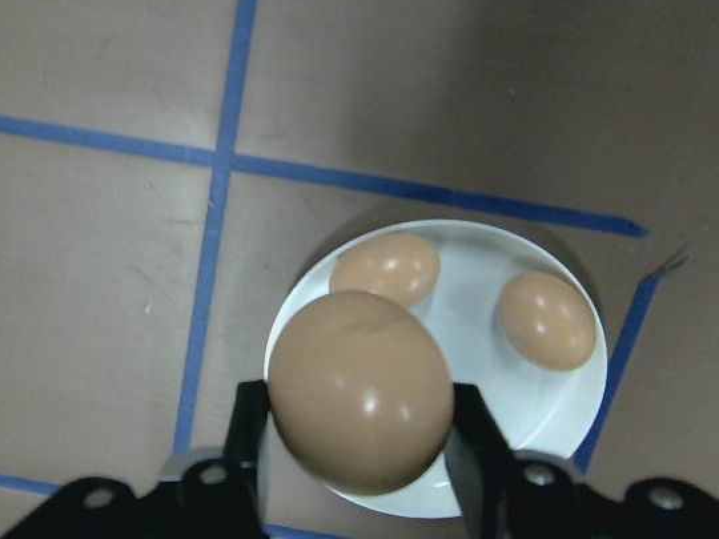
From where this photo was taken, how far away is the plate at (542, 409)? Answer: From the viewpoint of this photo, the plate at (542, 409) is 35.1 cm away.
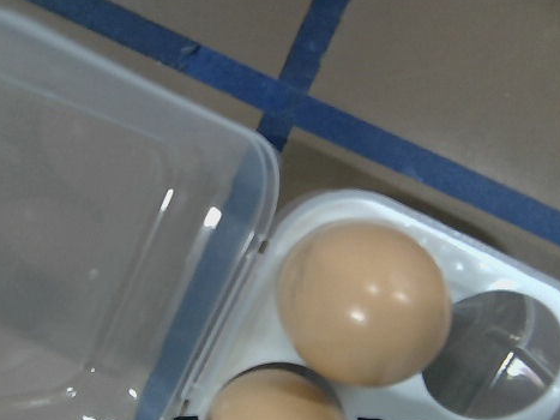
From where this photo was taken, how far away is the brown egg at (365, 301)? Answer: From the viewpoint of this photo, the brown egg at (365, 301) is 12.1 cm away.
